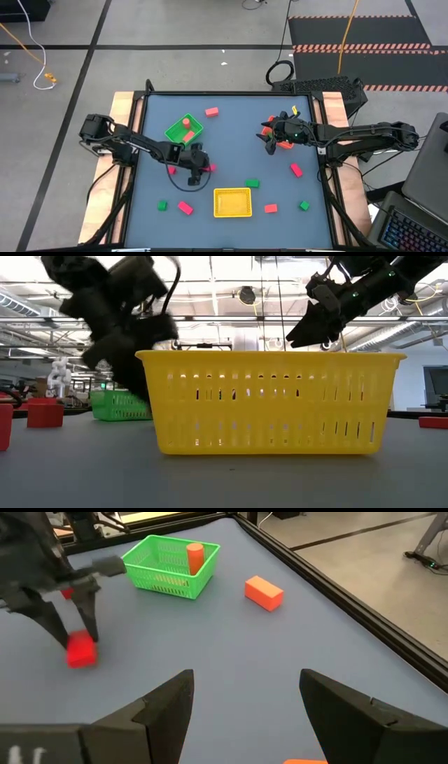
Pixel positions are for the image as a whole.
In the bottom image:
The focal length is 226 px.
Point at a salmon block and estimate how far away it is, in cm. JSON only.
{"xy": [264, 591], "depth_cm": 35.8}
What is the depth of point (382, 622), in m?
0.333
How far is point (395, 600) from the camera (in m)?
1.669
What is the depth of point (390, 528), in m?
2.512
